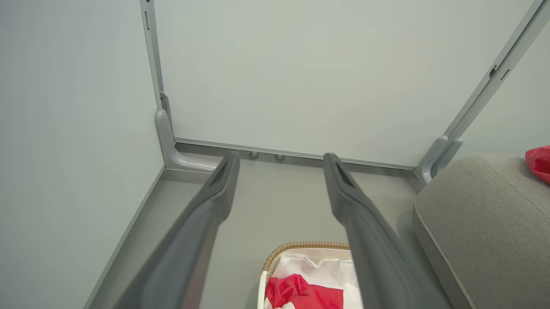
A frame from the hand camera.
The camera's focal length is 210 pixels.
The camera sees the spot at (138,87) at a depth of 413mm.
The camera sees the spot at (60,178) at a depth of 258mm.
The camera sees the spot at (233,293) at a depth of 452mm.
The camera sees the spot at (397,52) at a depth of 569mm.
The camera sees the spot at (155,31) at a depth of 507mm.
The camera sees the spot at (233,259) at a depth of 509mm.
